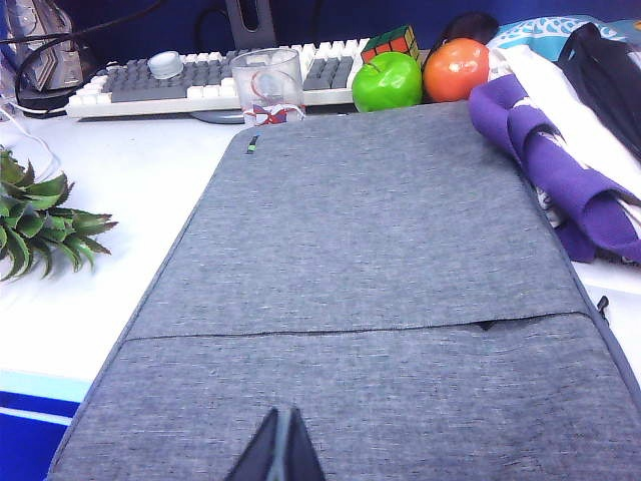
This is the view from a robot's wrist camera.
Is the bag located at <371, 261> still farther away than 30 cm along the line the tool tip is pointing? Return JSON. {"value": false}
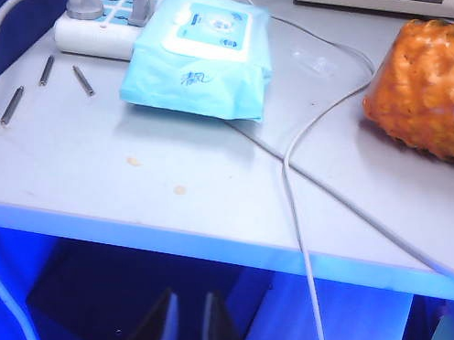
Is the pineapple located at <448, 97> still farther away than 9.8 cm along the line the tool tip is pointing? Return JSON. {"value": true}
